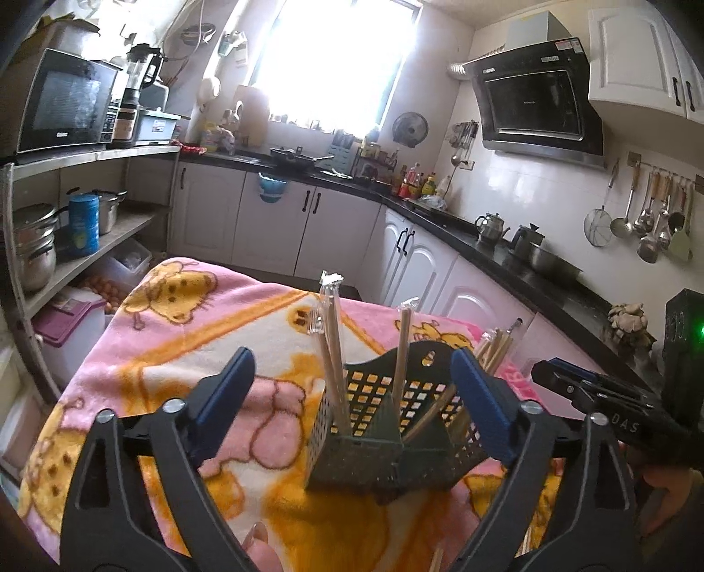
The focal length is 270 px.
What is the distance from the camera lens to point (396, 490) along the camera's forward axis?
0.226 meters

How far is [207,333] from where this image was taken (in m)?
0.365

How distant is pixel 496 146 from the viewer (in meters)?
1.337

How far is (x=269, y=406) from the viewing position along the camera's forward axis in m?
0.291

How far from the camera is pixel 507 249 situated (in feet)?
3.716

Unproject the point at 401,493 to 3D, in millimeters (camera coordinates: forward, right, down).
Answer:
(225, 55, 232)

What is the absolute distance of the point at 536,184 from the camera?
1110mm

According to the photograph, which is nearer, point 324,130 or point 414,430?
point 414,430

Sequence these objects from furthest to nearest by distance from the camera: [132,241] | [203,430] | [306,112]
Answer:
[306,112]
[132,241]
[203,430]

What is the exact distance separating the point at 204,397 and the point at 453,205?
1.985m

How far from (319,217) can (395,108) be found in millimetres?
1164

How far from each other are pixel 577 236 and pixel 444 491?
1163mm

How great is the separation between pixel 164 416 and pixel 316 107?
223.7 cm

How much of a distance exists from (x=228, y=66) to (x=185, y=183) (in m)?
1.033

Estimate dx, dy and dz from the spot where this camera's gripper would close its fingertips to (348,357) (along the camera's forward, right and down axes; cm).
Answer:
(29.6, -0.4, 9.0)

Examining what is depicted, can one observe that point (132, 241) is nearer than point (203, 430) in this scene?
No

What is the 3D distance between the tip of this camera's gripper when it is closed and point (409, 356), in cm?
12.1

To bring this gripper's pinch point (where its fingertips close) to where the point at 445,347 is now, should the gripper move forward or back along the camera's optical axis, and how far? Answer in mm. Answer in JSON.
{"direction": "forward", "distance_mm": 106}

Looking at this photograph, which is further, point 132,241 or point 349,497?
point 132,241

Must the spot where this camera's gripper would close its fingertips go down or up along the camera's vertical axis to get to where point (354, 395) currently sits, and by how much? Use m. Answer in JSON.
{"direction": "down", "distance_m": 0.077}

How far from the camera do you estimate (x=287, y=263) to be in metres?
1.654

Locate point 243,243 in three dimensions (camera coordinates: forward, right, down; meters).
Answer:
(1.527, -0.643, -0.224)

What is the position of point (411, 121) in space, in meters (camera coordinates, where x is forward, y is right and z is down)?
(1.860, 0.480, -1.269)

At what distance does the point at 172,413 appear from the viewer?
2.45 inches

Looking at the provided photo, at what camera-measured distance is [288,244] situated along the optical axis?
5.236 ft

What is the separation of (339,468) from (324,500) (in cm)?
5.5

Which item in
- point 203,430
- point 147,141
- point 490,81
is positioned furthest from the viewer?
point 490,81
